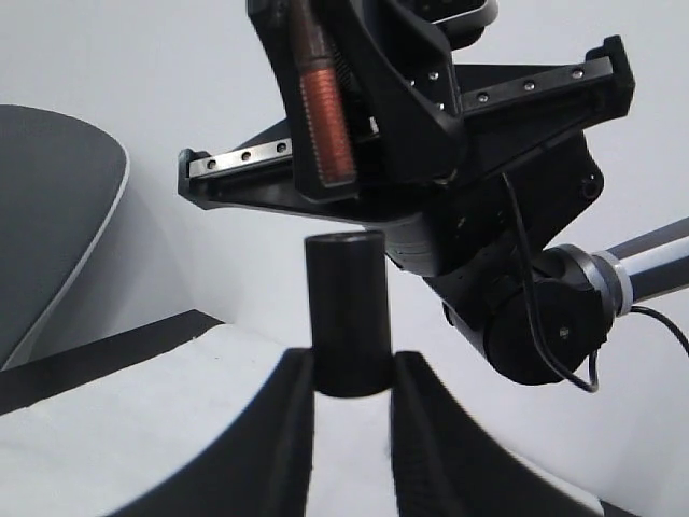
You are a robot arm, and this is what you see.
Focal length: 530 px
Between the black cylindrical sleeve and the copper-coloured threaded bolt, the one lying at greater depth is the copper-coloured threaded bolt.
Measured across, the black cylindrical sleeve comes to 17 mm.
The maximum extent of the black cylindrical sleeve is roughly 34 mm.
